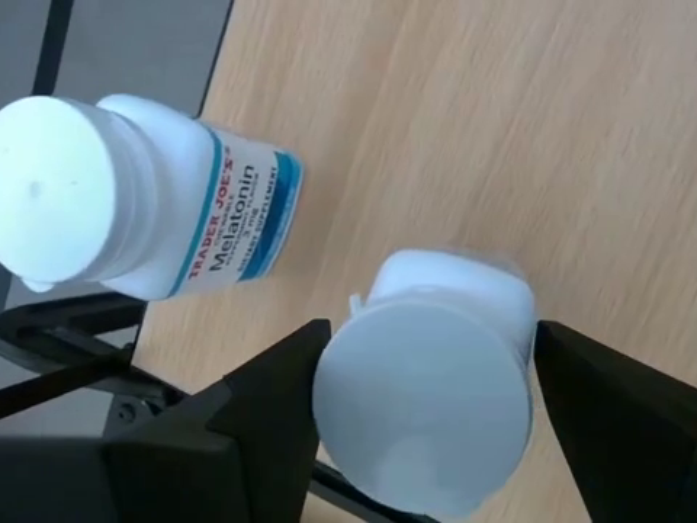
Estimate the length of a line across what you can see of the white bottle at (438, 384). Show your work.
True size ≈ 3.7 cm
Endpoints: (319, 360), (531, 403)
Size in the image = √((531 - 319)² + (403 - 360)²) = 216 px
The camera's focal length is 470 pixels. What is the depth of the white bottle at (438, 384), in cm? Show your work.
Distance from the camera = focal length × true size / size in the image = 470 × 3.7 / 216 = 8.1 cm
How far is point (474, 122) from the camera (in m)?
0.154
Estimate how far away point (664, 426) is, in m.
0.063
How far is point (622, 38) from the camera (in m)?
0.143
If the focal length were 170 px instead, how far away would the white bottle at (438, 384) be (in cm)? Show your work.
Distance from the camera = focal length × true size / size in the image = 170 × 3.7 / 216 = 2.9 cm
